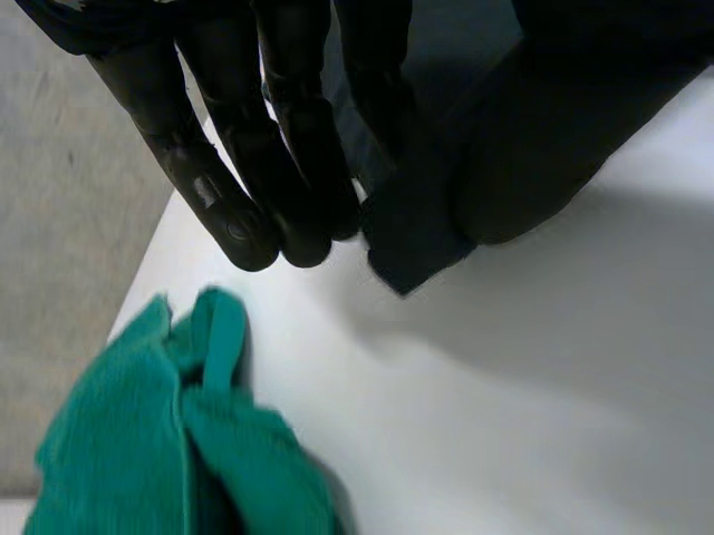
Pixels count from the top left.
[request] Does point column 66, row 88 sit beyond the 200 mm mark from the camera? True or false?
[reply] true
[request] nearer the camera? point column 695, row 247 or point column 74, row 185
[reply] point column 695, row 247
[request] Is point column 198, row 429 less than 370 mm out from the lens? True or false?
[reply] true
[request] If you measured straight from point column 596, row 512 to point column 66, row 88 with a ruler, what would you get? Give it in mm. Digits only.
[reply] 518
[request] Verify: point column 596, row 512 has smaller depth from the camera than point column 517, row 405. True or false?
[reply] true
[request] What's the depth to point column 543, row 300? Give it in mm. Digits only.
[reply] 131
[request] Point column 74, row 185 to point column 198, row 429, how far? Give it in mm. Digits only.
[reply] 371
